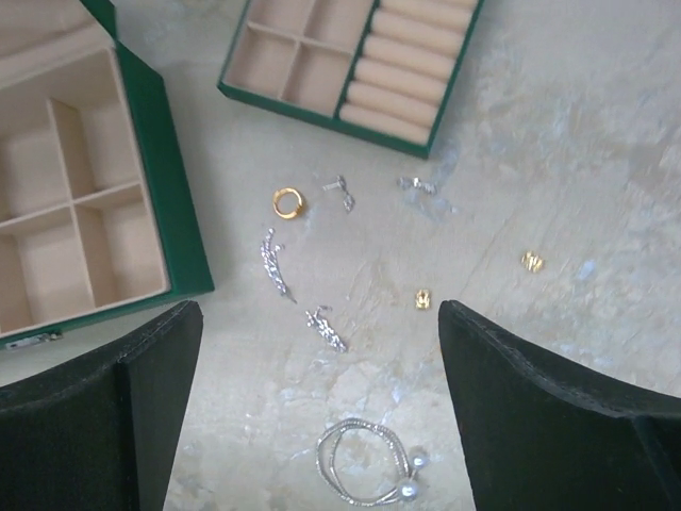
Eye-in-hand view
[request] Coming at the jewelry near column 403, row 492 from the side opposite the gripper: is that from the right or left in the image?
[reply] Right.
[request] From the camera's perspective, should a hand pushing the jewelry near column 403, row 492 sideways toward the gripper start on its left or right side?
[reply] Right.
